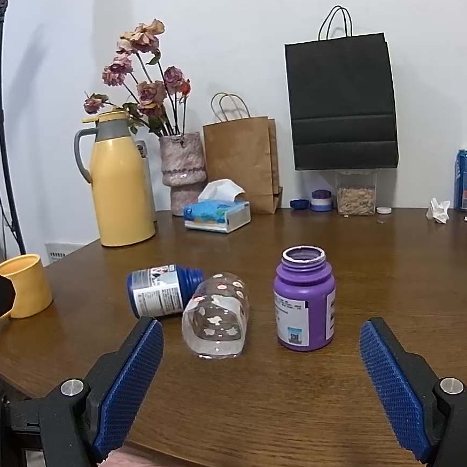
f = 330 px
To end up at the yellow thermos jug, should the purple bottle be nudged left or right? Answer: left
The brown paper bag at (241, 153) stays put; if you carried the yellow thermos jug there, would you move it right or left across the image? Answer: right
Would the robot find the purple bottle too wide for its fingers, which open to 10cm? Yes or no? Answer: No
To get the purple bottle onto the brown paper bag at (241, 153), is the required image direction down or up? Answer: up
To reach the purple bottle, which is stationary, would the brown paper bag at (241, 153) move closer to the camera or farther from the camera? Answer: closer
